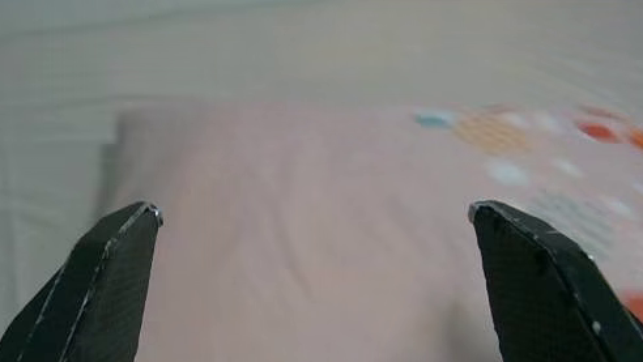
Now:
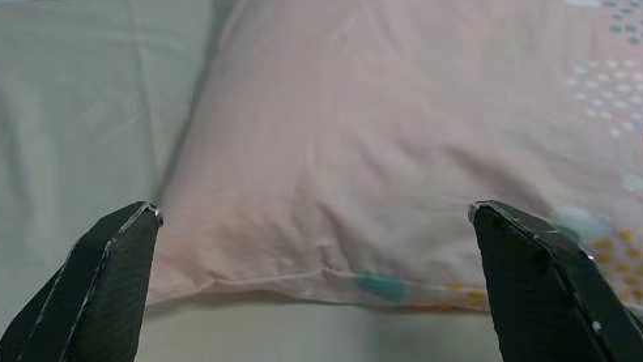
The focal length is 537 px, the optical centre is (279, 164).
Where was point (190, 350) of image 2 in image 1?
out of view
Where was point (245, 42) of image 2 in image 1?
hidden
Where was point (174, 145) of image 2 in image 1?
hidden
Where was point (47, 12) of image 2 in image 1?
out of view
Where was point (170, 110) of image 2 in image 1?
hidden
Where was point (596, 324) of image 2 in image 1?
on the gripper
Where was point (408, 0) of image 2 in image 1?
[314, 214]
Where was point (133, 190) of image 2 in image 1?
out of view
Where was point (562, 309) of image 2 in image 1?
on the gripper
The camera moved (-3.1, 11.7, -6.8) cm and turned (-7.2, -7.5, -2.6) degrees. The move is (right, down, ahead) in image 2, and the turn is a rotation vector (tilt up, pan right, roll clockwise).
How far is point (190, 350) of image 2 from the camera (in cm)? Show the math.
Same point in image 1: out of view, so can't triangulate
Depth by eye ~ 41.2 cm
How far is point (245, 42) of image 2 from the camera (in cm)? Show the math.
Same point in image 1: hidden, so can't triangulate
Depth by eye ~ 43.8 cm
